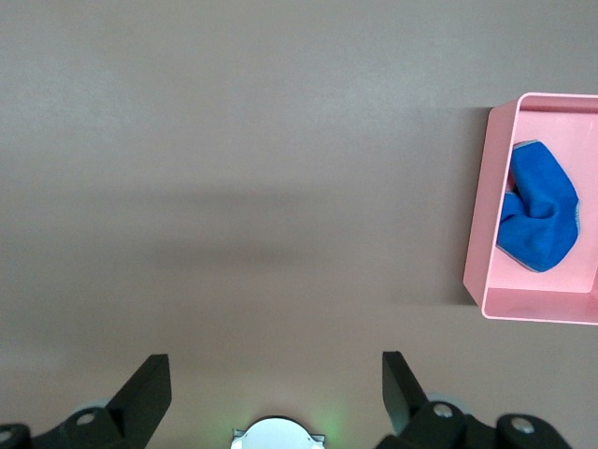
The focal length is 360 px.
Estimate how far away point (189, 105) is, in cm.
58.6
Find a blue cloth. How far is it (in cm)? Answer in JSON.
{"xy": [538, 229], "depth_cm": 54.5}
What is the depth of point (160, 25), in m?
0.560
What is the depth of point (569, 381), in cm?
66.3
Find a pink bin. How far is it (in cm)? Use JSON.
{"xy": [509, 292], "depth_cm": 61.6}
